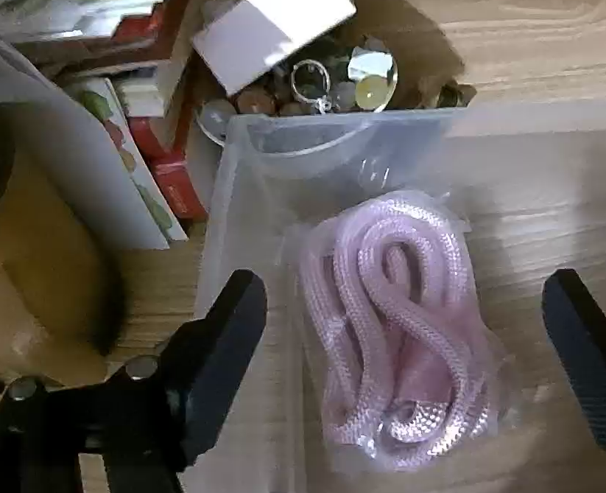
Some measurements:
Checking: how far is the spot at pixel (139,351) from my camera right now, in mm?
I'd estimate 214 mm.
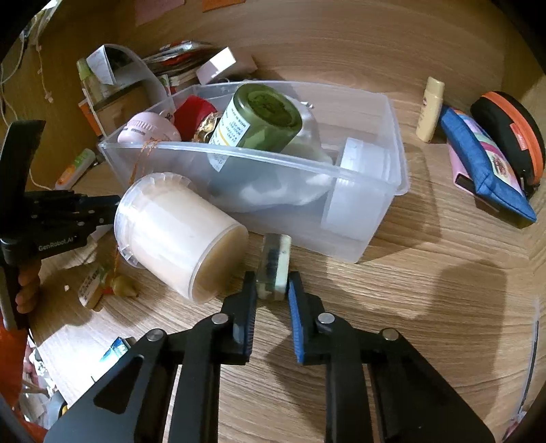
Checking: how far is the spot at pixel (179,113) from my camera right now, in mm?
I'd estimate 202 mm.
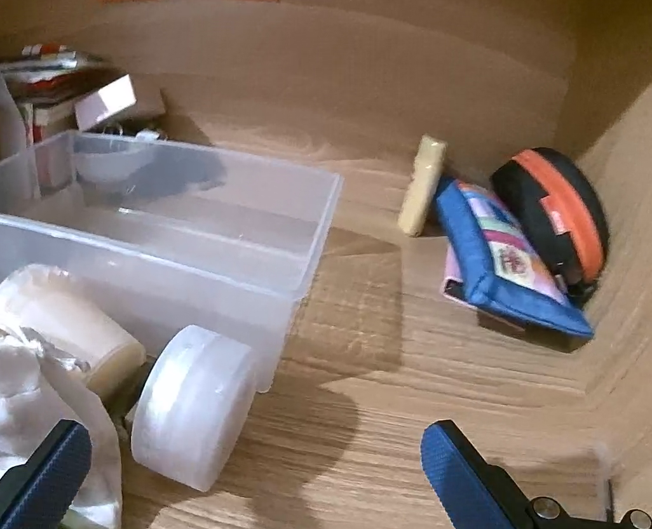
Checking: how far is the spot at pixel (531,53) from my camera right now, in mm?
I'd estimate 329 mm.
